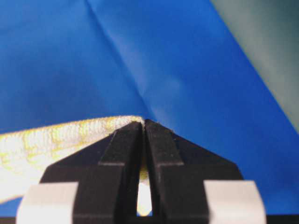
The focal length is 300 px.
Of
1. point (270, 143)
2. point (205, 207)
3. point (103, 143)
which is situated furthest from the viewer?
point (270, 143)

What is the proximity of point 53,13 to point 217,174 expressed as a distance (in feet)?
1.047

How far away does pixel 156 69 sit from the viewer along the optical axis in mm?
317

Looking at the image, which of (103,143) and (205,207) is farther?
(103,143)

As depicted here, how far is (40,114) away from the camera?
300mm

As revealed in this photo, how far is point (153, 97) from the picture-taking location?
306mm

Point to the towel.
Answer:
[46,140]

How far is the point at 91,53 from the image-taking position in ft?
1.061

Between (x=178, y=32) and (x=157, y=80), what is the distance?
0.206ft

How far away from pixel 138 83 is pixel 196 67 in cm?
6.3

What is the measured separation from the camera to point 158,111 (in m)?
0.300

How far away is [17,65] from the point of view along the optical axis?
0.323 meters

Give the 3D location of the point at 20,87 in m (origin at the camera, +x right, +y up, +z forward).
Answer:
(-0.132, 0.030, 0.313)

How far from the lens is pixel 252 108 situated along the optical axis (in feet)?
0.987

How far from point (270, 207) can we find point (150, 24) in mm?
222

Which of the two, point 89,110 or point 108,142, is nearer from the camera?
point 108,142

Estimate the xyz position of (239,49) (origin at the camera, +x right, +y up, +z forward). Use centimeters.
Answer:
(9.8, 7.1, 32.4)

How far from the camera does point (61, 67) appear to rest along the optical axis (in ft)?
1.044
